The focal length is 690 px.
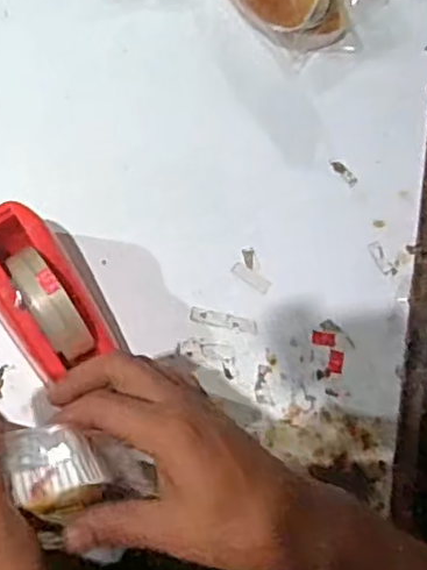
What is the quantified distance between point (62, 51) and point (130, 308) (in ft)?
0.91

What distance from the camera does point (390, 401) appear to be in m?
0.64

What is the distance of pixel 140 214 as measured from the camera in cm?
65.3

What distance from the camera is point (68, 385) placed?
40.0cm

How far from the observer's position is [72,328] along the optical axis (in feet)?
1.70

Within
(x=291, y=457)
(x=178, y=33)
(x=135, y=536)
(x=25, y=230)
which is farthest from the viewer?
(x=178, y=33)

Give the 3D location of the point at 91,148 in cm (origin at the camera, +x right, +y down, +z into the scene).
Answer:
(-12.2, -13.6, 66.6)

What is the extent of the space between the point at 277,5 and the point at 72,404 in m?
0.47

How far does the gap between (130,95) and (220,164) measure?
11.5 centimetres

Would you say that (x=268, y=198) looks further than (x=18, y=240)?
Yes

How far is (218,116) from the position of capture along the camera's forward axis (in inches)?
26.67

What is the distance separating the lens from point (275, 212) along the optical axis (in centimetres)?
67.7

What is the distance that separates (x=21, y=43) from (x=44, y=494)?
508 mm

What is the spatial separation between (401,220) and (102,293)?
0.30 metres

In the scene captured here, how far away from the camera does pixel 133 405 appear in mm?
372

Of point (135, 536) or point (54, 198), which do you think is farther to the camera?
point (54, 198)

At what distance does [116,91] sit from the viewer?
0.67 meters

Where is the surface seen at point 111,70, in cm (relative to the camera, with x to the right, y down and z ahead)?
(-10.4, -21.9, 67.6)

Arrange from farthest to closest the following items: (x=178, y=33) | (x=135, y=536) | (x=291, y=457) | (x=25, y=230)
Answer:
(x=178, y=33), (x=291, y=457), (x=25, y=230), (x=135, y=536)

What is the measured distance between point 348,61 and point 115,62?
0.816 feet

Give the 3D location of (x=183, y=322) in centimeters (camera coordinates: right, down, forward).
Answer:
(-2.9, 3.4, 63.8)

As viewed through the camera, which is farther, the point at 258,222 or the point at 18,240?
the point at 258,222

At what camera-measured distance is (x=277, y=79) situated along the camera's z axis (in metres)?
0.70
